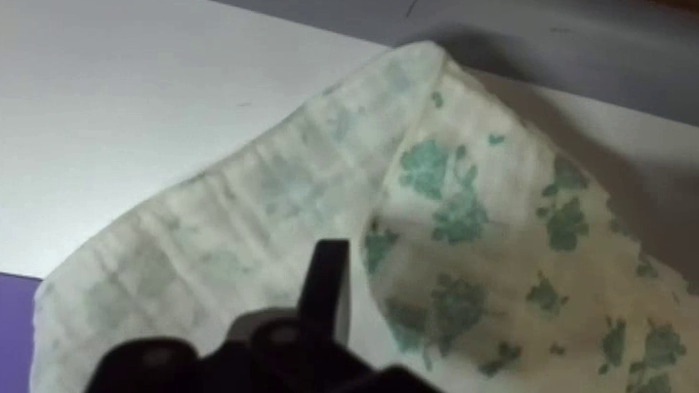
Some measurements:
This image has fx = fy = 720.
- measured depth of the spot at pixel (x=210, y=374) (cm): 11.5
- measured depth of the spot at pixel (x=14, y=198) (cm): 22.6
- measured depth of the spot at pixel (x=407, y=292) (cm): 16.7
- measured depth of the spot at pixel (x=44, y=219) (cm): 22.5
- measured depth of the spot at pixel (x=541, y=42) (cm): 20.6
